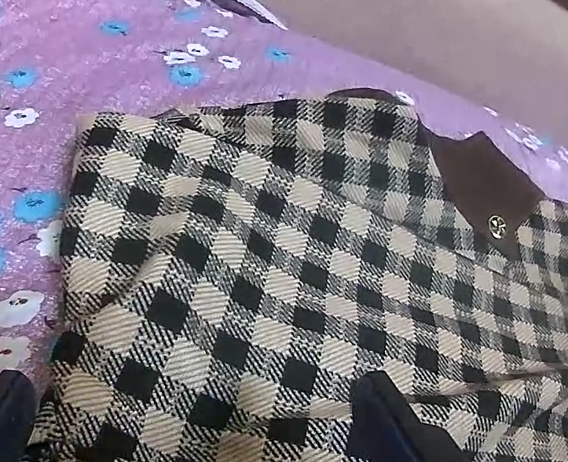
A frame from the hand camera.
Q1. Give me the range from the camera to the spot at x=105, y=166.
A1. ~0.198 metres

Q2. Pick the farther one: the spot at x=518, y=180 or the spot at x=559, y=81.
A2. the spot at x=559, y=81

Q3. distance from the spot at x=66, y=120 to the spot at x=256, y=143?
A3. ~0.110 metres

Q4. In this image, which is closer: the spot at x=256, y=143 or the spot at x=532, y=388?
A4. the spot at x=532, y=388

